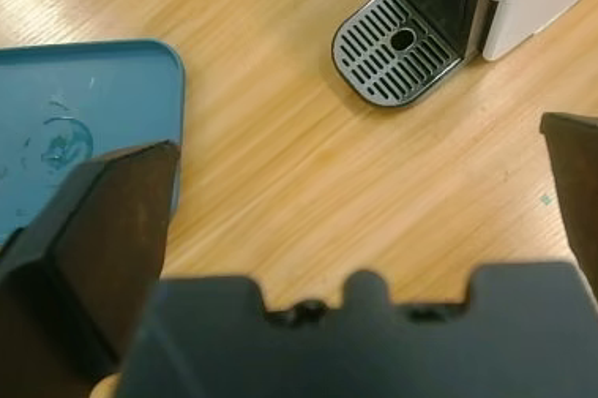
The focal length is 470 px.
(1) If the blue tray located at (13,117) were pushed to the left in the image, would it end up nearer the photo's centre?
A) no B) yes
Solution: A)
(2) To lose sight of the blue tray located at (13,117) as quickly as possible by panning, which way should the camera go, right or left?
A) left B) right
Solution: B)
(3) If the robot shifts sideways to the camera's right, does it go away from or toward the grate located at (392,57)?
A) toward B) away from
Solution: A)
